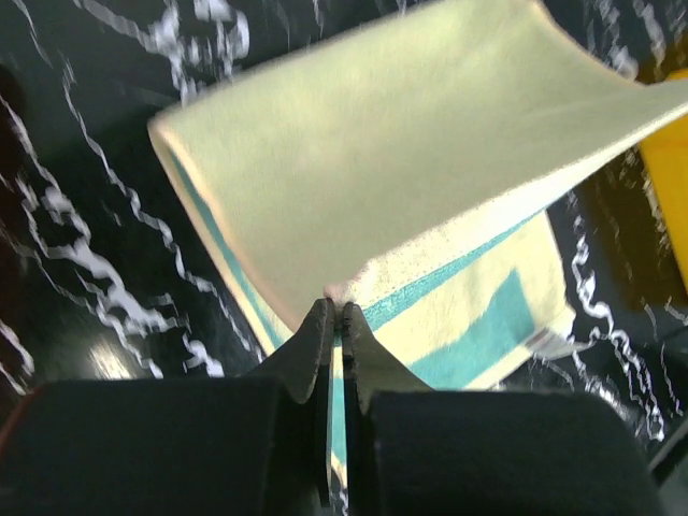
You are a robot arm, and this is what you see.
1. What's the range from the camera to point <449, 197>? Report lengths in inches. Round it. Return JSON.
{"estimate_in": 9}
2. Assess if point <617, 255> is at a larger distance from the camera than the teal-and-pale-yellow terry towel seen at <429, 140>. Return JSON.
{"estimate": true}
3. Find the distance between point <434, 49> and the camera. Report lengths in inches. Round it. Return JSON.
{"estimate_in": 11}
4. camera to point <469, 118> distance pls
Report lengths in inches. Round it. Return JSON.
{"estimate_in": 10}
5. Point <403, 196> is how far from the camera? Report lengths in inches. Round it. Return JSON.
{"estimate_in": 9}
